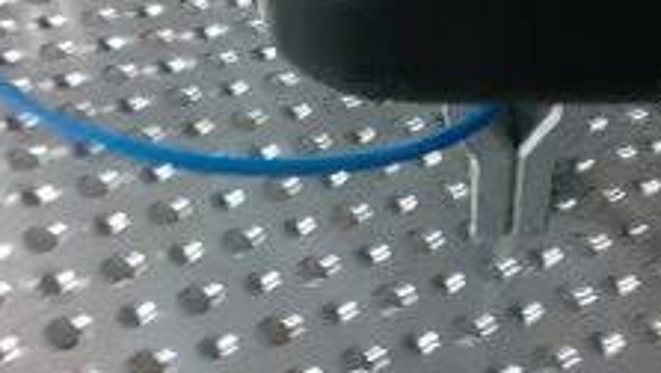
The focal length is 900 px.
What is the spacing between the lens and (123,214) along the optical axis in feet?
0.756

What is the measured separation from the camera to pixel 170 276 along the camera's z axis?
21.8cm

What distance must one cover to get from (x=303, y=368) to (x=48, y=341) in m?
0.055

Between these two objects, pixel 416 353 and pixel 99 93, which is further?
pixel 99 93

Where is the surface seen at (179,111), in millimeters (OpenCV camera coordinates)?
(-42, -21, 259)

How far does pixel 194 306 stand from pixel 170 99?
7.6cm

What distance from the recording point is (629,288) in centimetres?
22.2

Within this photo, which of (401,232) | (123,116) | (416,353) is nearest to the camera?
(416,353)

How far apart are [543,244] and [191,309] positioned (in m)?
0.090

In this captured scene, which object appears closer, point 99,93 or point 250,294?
point 250,294

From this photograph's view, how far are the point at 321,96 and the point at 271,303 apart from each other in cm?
7.7

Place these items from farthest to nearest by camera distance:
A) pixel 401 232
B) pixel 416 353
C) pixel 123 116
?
pixel 123 116
pixel 401 232
pixel 416 353

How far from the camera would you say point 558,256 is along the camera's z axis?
22.9 cm

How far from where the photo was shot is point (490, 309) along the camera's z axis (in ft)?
0.707

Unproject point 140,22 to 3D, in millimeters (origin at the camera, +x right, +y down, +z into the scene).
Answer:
(-58, -51, 287)

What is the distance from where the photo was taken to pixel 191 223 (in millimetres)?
230

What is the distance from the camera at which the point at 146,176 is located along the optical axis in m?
0.241

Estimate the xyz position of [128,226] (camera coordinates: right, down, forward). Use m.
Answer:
(-0.049, 0.010, 0.228)

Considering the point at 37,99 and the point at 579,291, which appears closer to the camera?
the point at 579,291

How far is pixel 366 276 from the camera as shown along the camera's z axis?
0.724 ft

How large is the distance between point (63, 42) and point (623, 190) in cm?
17.0

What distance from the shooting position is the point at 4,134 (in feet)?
0.812

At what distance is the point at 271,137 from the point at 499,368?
0.304 ft
